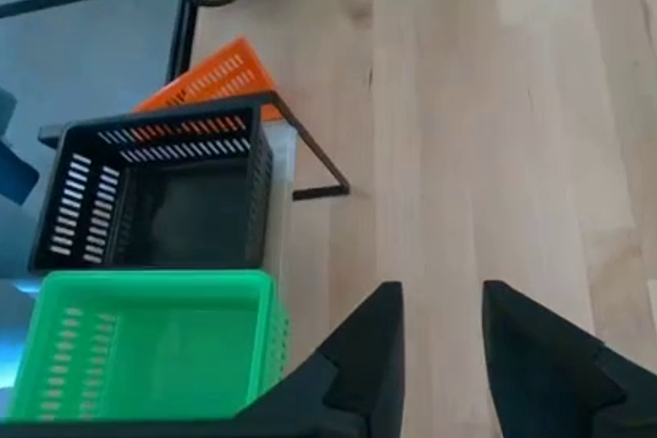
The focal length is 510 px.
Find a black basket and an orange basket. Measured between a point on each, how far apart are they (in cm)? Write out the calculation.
Black basket: pixel (159, 190), depth ~ 40.6 cm
Orange basket: pixel (229, 75), depth ~ 56.3 cm
Offset across the image ~ 13.5 cm
Depth offset = 56.3 - 40.6 = 15.7 cm
Straight-line distance = sqrt(offset across the image**2 + depth offset**2) = sqrt(13.5**2 + 15.7**2) = 20.7 cm
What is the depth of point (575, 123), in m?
0.496
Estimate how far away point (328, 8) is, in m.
0.616
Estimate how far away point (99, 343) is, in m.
0.338
